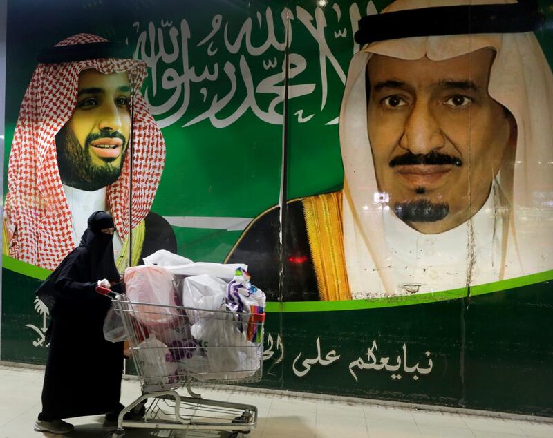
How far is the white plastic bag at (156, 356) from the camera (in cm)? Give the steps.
Edges: (145, 339), (167, 384)
True span ≈ 26.7 cm
Span in the image = sqrt((167 - 145)^2 + (384 - 339)^2) = 50 px
Focal length ≈ 460 px
Depth = focal length * true span / span in the image = 460 * 26.7 / 50 = 245.6 cm
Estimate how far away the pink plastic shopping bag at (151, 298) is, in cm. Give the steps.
Edges: (154, 265), (154, 332)
True span ≈ 36.6 cm
Span in the image = 332 - 265 = 67 px
Depth = focal length * true span / span in the image = 460 * 36.6 / 67 = 251.3 cm
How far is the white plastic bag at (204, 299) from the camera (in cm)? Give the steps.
Edges: (193, 275), (193, 323)
True span ≈ 26.3 cm
Span in the image = 323 - 275 = 48 px
Depth = focal length * true span / span in the image = 460 * 26.3 / 48 = 252.0 cm
